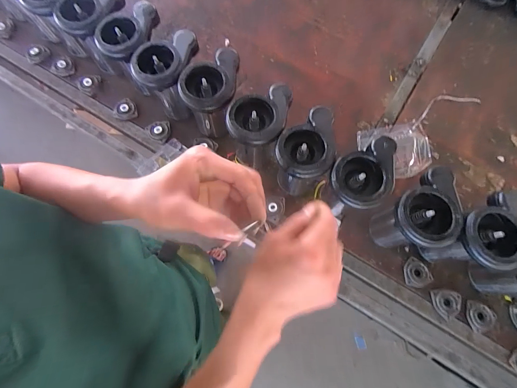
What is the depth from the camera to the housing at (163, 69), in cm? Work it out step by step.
Opposite edges: (178, 30), (178, 120)
Actual span across the view ~ 23.8 cm
Span in pixels = 120 - 30 = 90 px
Focal length ~ 270 px
Depth = focal length * actual span / span in pixels = 270 * 23.8 / 90 = 71.4 cm
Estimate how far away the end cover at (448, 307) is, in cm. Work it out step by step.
Opposite edges: (431, 302), (462, 302)
Actual span across the view ~ 7.2 cm
Span in pixels = 462 - 431 = 31 px
Depth = focal length * actual span / span in pixels = 270 * 7.2 / 31 = 62.7 cm
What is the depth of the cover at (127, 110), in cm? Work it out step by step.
Opposite edges: (113, 109), (137, 109)
Actual span across the view ~ 7.0 cm
Span in pixels = 137 - 113 = 24 px
Depth = focal length * actual span / span in pixels = 270 * 7.0 / 24 = 78.8 cm
